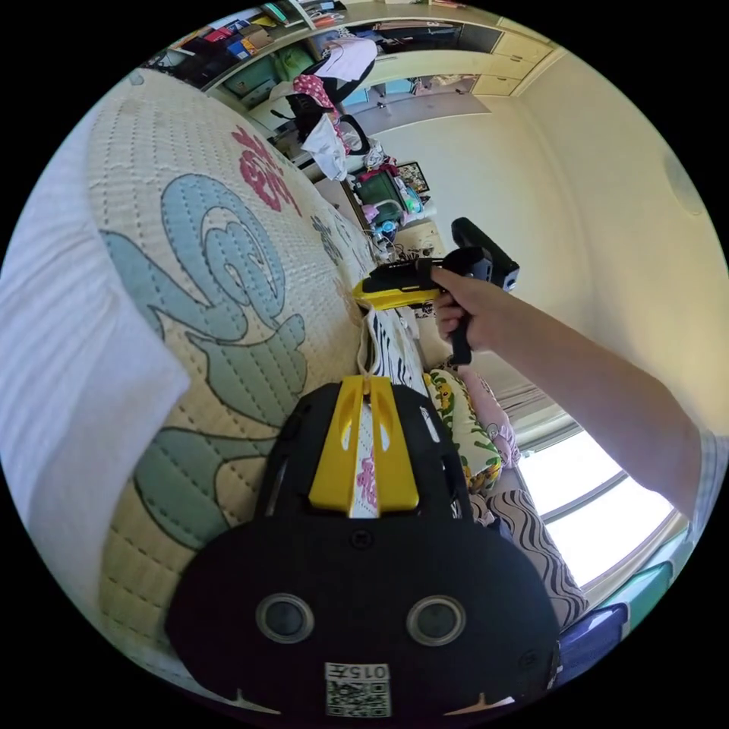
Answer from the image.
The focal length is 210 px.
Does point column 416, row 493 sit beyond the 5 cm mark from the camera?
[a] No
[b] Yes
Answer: b
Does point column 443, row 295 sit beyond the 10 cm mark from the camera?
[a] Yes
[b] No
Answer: a
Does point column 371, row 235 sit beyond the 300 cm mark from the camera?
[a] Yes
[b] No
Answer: b
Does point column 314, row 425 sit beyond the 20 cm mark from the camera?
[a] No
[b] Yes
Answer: a
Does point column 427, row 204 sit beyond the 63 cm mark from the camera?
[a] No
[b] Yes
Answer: b
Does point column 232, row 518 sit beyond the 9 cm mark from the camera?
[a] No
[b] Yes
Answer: a
